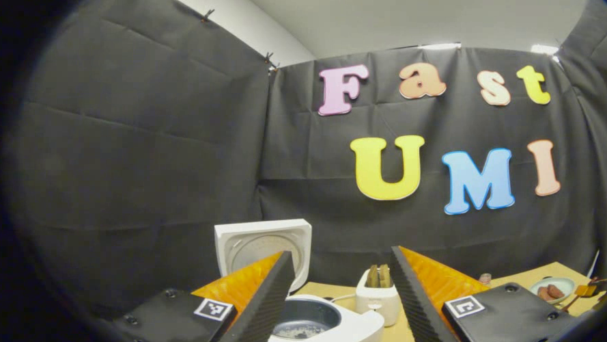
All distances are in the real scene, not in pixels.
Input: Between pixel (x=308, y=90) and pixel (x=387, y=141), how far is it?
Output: ~62 cm
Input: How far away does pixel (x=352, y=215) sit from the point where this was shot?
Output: ~98 cm
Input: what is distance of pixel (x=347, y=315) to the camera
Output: ~42 cm
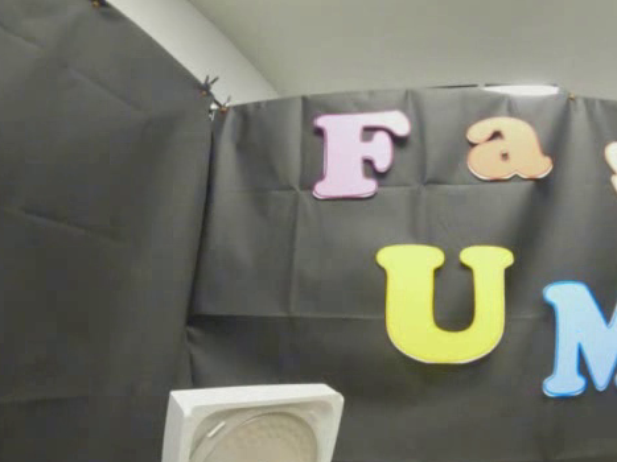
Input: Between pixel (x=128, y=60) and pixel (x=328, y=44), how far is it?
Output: ~205 cm
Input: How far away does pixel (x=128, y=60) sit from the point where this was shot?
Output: ~110 cm
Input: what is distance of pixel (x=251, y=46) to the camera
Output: ~291 cm
